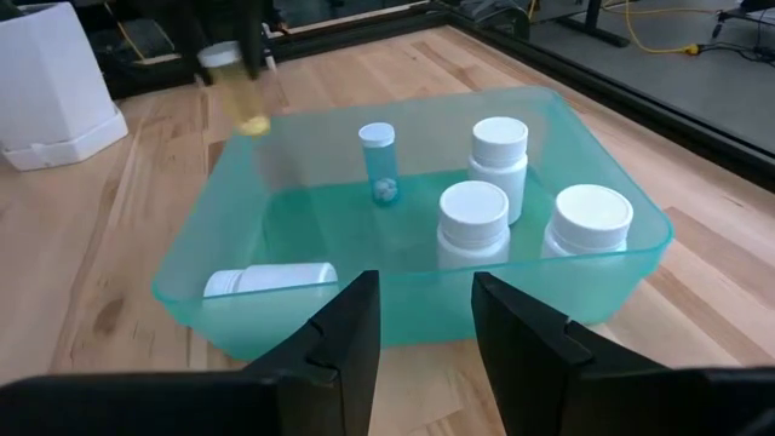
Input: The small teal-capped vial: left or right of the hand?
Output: left
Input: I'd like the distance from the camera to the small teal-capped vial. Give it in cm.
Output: ~28.7 centimetres
